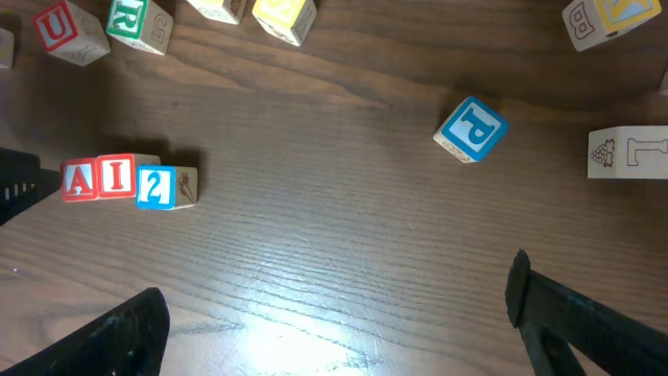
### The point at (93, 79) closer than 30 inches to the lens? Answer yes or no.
yes

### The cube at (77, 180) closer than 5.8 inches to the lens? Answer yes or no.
no

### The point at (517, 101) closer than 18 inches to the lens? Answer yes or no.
yes

